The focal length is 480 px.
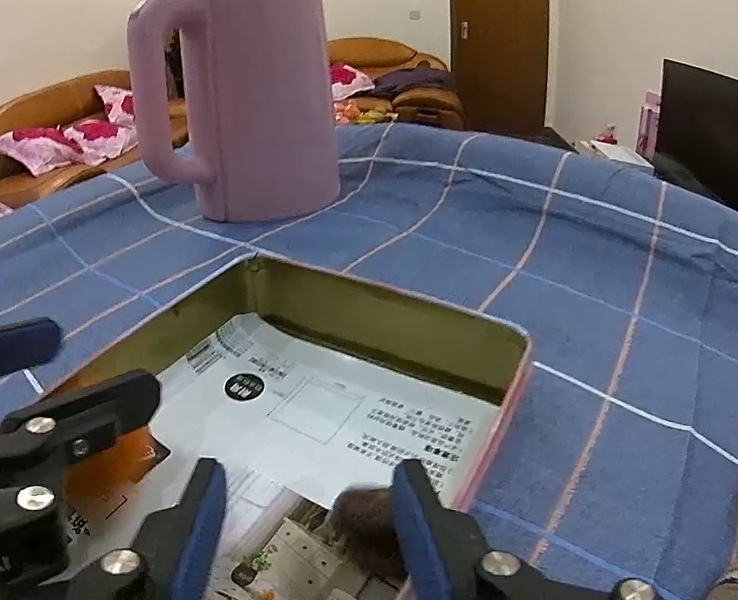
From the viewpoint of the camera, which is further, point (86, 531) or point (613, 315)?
point (613, 315)

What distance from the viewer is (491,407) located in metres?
0.20

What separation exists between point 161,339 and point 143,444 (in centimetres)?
6.2

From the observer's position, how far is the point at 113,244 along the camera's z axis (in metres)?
0.36

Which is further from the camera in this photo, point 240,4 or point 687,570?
point 240,4

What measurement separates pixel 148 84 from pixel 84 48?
11.485 ft

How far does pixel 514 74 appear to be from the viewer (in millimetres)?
3836

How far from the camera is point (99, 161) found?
6.661 feet

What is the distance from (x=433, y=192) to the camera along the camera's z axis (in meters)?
0.41

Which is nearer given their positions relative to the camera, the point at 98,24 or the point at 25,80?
the point at 25,80

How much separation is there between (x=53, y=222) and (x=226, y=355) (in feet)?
0.88

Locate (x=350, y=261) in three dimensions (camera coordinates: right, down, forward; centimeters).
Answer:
(-1.2, -2.6, 32.4)

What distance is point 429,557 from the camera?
0.08m

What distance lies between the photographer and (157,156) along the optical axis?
32.9 cm

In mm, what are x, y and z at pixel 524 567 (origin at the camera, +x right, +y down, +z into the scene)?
(29, 46, 71)

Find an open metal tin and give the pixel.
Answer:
(521, 357)

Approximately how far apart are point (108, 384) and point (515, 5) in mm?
4512

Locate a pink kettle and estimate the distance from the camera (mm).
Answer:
(245, 100), 347 mm

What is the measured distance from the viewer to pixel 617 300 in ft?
0.96
